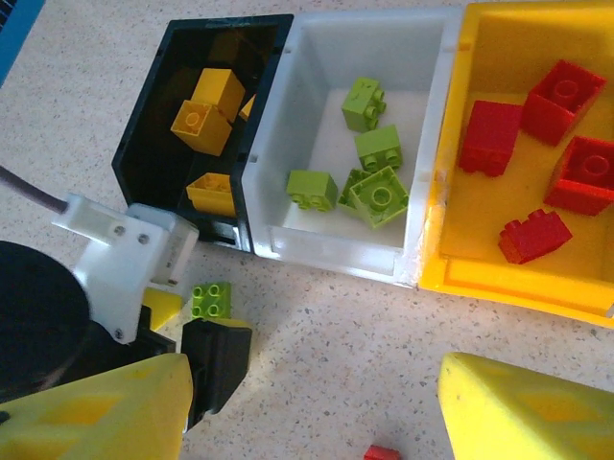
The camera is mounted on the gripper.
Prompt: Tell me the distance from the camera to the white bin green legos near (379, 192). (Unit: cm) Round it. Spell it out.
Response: Twenty-six centimetres

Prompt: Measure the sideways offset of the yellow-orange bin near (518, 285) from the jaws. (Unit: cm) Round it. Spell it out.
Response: Right twelve centimetres

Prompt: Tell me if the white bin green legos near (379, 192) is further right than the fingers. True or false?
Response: True

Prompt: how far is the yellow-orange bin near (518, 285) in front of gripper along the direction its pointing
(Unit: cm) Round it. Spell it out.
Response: Twelve centimetres

